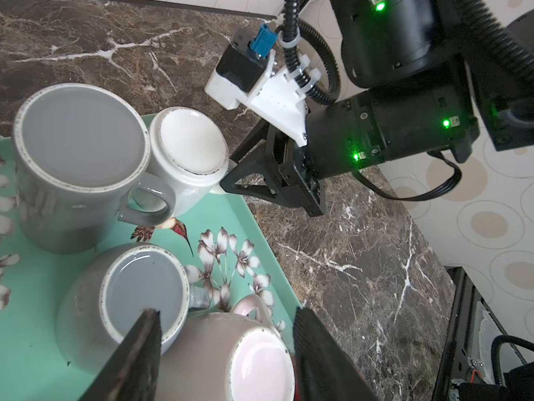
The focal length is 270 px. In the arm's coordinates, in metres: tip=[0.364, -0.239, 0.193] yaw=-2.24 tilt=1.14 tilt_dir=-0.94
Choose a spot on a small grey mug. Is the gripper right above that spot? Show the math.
Small grey mug: at (136, 295)
Going straight down, the gripper lands at: (118, 348)
Gap right in the image ≈ -0.016 m (as if seen from straight overhead; perspective puts the point's pixel right of the landing spot)
Gap up in the image ≈ 0.019 m
Image right, in the arm's axes = (cos(yaw), sin(yaw)) = (cos(-2.24), sin(-2.24)) = (-0.620, -0.784)
Image up, in the arm's axes = (-sin(yaw), cos(yaw)) = (0.784, -0.620)
Move = gap right × image right + gap up × image up = -0.016 × (-0.620, -0.784) + 0.019 × (0.784, -0.620) = (0.025, 0.001) m
Goal = tip + move = (0.364, -0.239) + (0.025, 0.001) = (0.389, -0.238) m
Length of the move = √(0.025² + 0.001²) = 0.025 m
Lined up (within 0.02 m)? 0.025 ≥ 0.02, so no
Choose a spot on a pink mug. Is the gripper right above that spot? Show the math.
Pink mug: at (234, 364)
Going straight down, the gripper lands at: (118, 348)
Gap right in the image ≈ 0.047 m
Gap up in the image ≈ -0.011 m
Image right, in the arm's axes = (cos(yaw), sin(yaw)) = (cos(-2.24), sin(-2.24)) = (-0.620, -0.784)
Image up, in the arm's axes = (-sin(yaw), cos(yaw)) = (0.784, -0.620)
Move = gap right × image right + gap up × image up = 0.047 × (-0.620, -0.784) + (-0.011) × (0.784, -0.620) = (-0.038, -0.030) m
Goal = tip + move = (0.364, -0.239) + (-0.038, -0.030) = (0.326, -0.269) m
Length of the move = √((-0.038)² + (-0.030)²) = 0.048 m
Lined up (within 0.02 m)? 0.048 ≥ 0.02, so no
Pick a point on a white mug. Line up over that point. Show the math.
White mug: at (191, 146)
Going straight down, the gripper lands at: (118, 348)
Gap right in the image ≈ 0.015 m
Gap up in the image ≈ 0.145 m
Image right, in the arm's axes = (cos(yaw), sin(yaw)) = (cos(-2.24), sin(-2.24)) = (-0.620, -0.784)
Image up, in the arm's axes = (-sin(yaw), cos(yaw)) = (0.784, -0.620)
Move = gap right × image right + gap up × image up = 0.015 × (-0.620, -0.784) + 0.145 × (0.784, -0.620) = (0.104, -0.102) m
Goal = tip + move = (0.364, -0.239) + (0.104, -0.102) = (0.468, -0.341) m
Length of the move = √(0.104² + (-0.102)²) = 0.146 m
Lined up before the move (within 0.02 m)? 0.146 ≥ 0.02, so no
